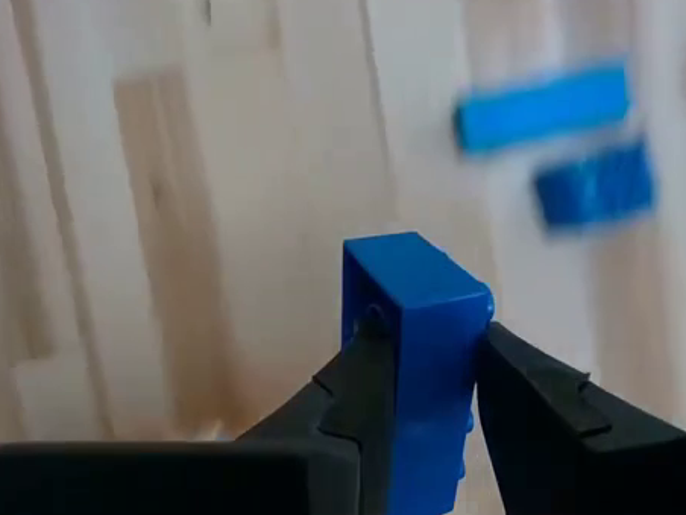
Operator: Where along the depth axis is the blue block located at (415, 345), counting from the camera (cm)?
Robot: 9.2 cm.
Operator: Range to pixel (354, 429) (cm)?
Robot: 6.4 cm.
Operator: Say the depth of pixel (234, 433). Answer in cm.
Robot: 26.9 cm.
